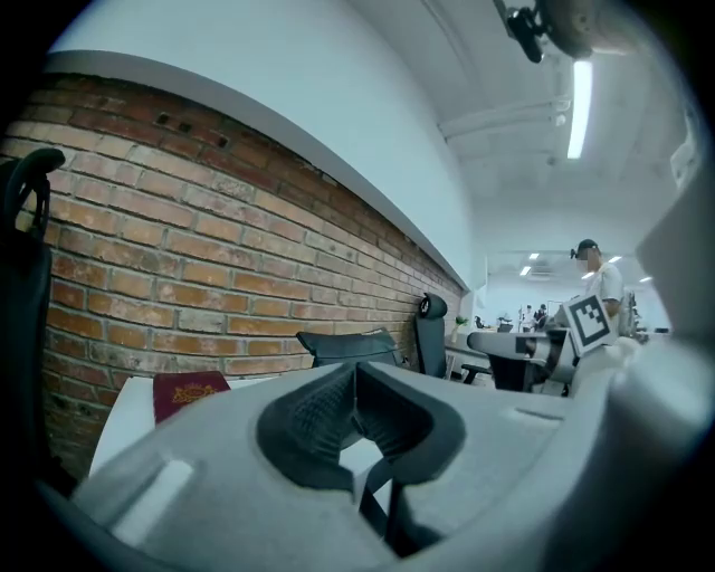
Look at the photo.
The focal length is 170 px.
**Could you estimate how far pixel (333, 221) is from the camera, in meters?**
0.585

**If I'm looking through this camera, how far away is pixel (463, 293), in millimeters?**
2374

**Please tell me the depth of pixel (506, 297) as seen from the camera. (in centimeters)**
461.3

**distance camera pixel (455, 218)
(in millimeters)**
1376

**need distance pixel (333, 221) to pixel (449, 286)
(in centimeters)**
166.5

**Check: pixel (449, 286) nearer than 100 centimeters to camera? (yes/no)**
no

